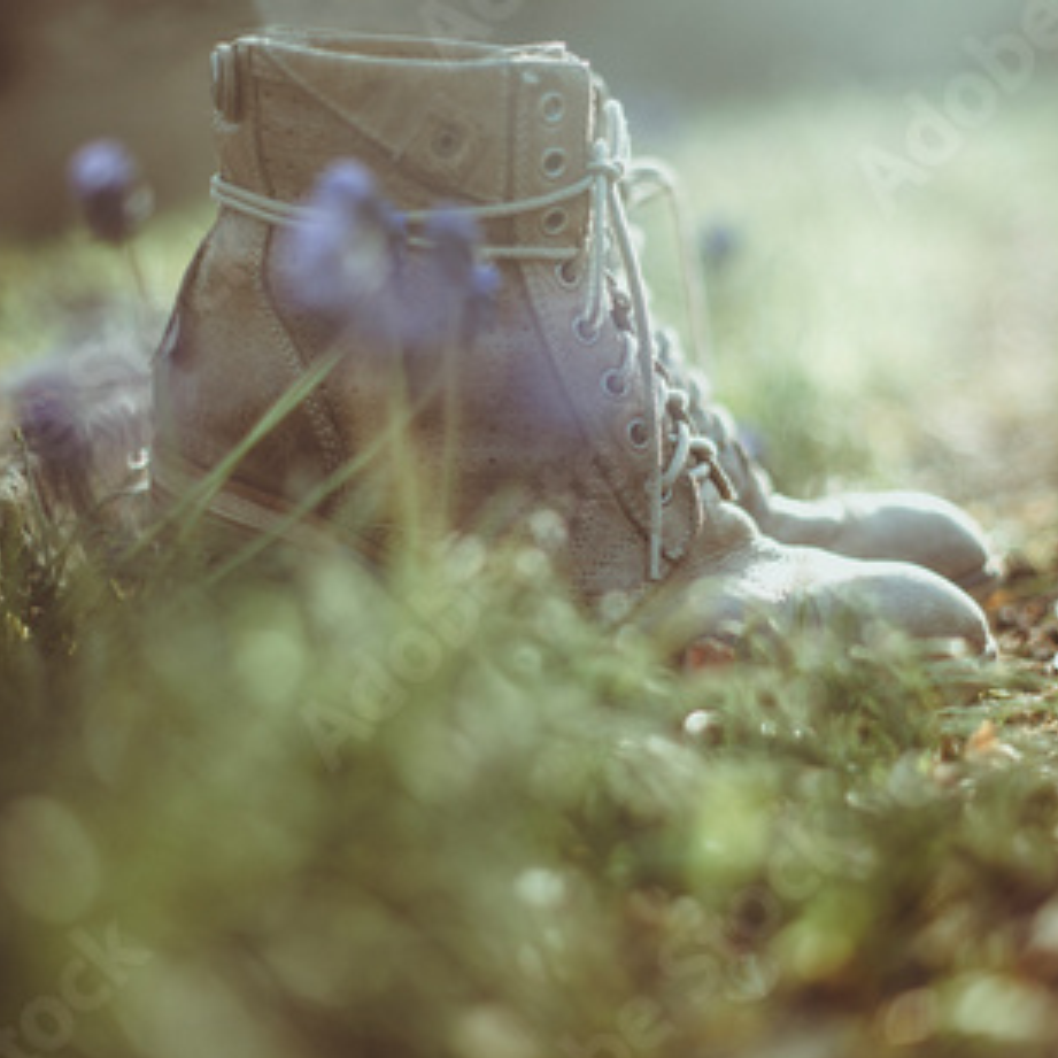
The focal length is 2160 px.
Quick question, how long is the pair of boots (centimetres)? Roughly is fine. Return JSON.
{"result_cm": 29}
